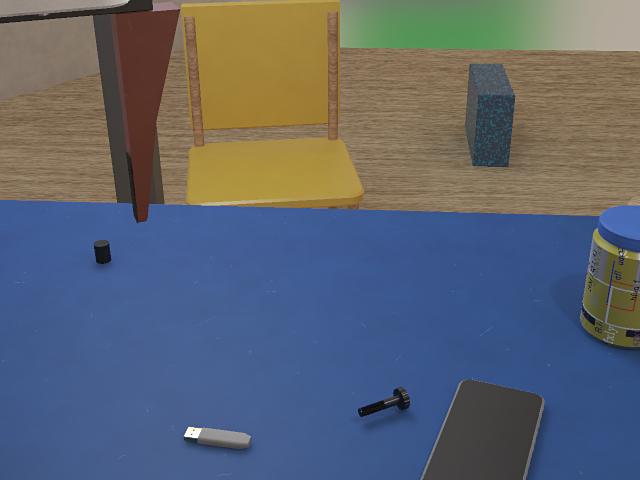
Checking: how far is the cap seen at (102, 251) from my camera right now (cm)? About 94.9 cm
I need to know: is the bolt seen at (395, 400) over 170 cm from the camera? No
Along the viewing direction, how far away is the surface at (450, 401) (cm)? About 73.0 cm
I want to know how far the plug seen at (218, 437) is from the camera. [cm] About 67.9 cm
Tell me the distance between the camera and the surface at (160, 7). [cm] About 38.4 cm
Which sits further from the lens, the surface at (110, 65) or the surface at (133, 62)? The surface at (110, 65)
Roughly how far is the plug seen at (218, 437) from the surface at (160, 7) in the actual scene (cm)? About 39.8 cm
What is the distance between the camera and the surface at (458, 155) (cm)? About 353.3 cm
